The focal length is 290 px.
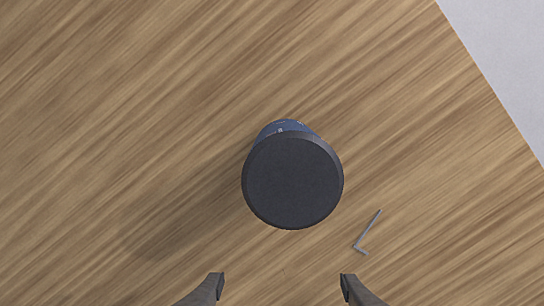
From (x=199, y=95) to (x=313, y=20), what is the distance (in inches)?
5.26

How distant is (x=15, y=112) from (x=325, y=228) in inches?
13.51

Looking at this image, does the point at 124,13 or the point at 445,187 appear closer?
the point at 124,13

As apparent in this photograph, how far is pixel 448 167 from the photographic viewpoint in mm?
304

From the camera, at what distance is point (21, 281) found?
1.094 ft

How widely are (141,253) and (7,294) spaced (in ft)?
0.544

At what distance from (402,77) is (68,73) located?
332 mm

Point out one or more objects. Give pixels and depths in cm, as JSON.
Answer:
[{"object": "hex key", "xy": [363, 233], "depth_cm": 31.5}, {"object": "can", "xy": [291, 176], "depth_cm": 18.2}]

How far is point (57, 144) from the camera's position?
30.4cm

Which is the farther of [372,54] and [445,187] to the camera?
[445,187]

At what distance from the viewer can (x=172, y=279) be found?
33.1 centimetres

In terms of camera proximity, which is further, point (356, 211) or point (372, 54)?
point (356, 211)

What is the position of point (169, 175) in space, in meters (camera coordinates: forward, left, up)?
(0.309, 0.108, -0.024)

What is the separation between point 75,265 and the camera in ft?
1.080

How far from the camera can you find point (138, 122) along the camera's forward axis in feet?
0.982

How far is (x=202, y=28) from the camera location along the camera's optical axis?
0.926ft

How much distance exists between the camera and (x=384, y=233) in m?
0.318

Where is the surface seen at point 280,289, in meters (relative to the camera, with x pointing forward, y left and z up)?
(0.332, -0.010, -0.155)
